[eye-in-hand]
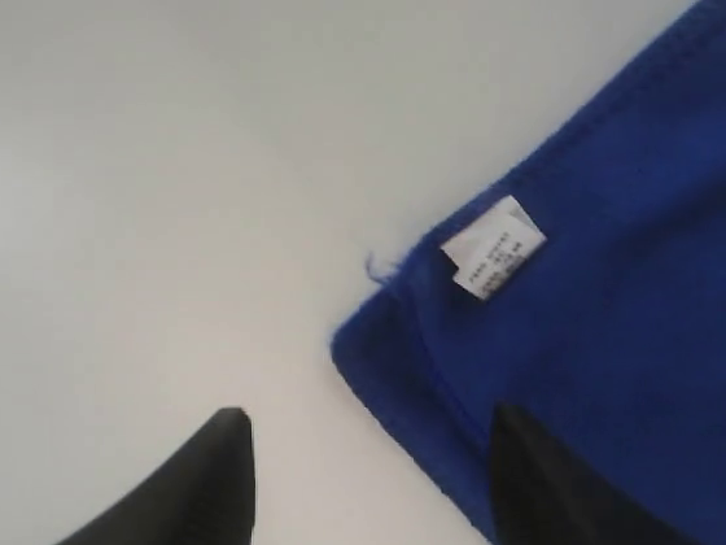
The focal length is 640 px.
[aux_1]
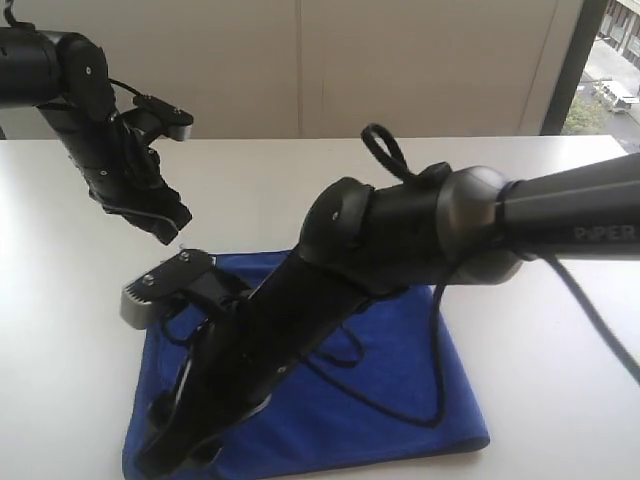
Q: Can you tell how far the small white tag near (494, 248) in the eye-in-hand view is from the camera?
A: 20 cm
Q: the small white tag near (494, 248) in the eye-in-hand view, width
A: 2 cm
